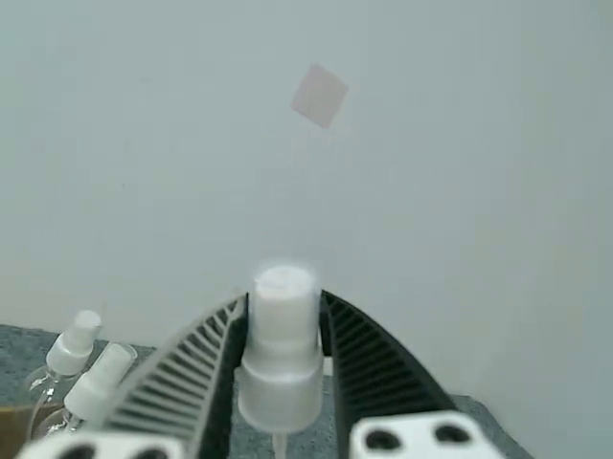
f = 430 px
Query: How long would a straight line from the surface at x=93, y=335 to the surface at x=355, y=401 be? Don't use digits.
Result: twenty-four centimetres
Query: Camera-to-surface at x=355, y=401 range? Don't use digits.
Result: nine centimetres
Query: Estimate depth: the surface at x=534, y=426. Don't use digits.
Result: seventy-three centimetres
